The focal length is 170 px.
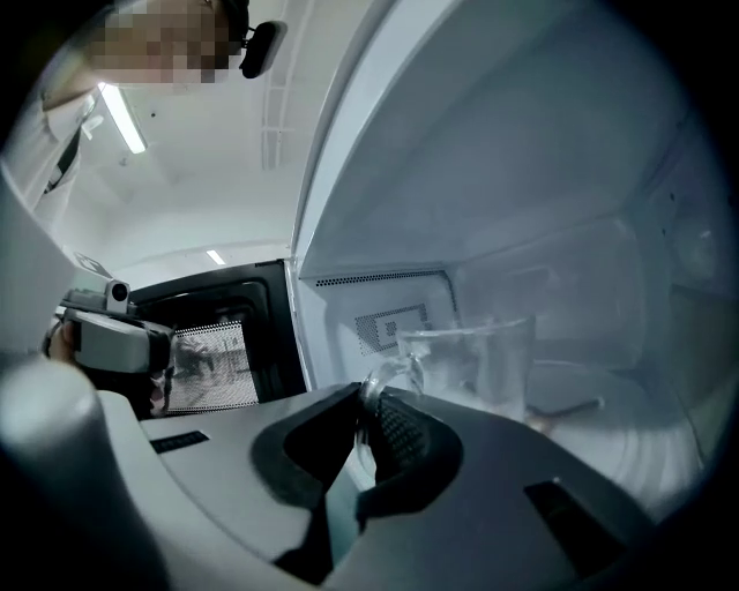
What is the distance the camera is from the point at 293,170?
236.6 cm

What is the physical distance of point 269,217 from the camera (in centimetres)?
222.7

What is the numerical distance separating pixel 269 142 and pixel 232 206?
103.4 centimetres

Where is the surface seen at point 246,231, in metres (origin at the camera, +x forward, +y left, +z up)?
(2.068, 1.697, 0.873)

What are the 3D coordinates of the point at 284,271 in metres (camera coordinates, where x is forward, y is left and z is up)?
(0.183, 0.094, 0.025)

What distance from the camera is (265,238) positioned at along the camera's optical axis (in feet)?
7.18

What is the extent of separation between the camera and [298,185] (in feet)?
7.90

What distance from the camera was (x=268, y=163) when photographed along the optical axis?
2.09 metres

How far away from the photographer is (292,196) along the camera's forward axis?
237.8 cm

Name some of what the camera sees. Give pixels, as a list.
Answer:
- clear glass cup (485, 364)

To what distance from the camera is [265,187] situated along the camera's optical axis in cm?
218.3

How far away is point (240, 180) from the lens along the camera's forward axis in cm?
201.0
